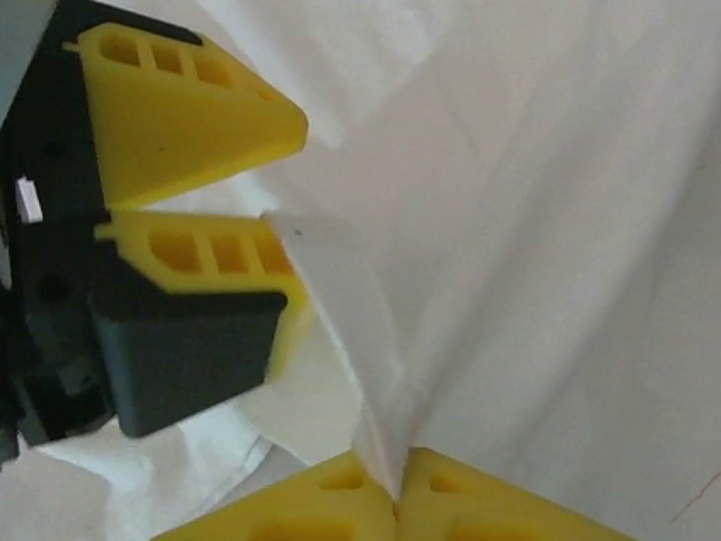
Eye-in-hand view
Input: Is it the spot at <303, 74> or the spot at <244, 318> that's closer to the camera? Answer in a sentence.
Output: Of the spot at <303, 74> and the spot at <244, 318>, the shallower in depth is the spot at <244, 318>.
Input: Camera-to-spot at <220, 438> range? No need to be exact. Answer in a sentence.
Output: From the lens, the spot at <220, 438> is about 0.31 meters away.
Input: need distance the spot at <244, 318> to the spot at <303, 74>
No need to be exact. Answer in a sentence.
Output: Measured in 3D, the distance from the spot at <244, 318> to the spot at <303, 74> is 0.24 meters.
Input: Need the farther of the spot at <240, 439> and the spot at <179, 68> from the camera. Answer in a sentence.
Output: Of the spot at <240, 439> and the spot at <179, 68>, the camera is farther from the spot at <240, 439>.
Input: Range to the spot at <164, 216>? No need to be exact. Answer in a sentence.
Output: The camera's distance to the spot at <164, 216> comes out to 0.14 meters.
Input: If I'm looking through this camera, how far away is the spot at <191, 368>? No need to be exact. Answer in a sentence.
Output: Along the camera's viewing axis, the spot at <191, 368> is 0.14 meters out.
